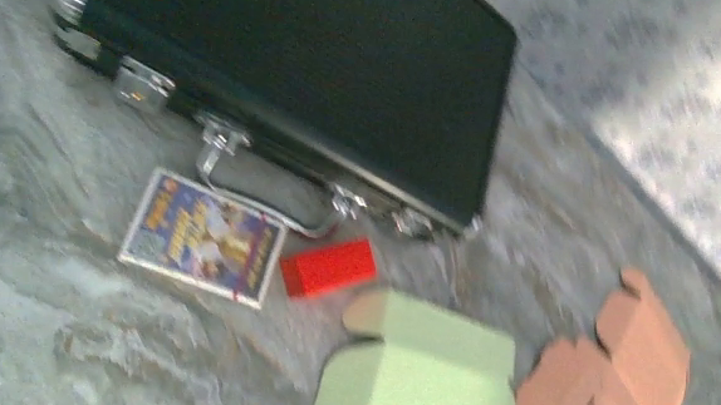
[request] distance from camera to the red block in mm? Reply in plain English.
[reply] 341 mm from the camera.
[request] Locate a small picture card with one point.
[reply] (202, 237)
[request] Locate the closed black case with one point.
[reply] (308, 85)
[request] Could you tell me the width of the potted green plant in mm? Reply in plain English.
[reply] This photo doesn't show any potted green plant.
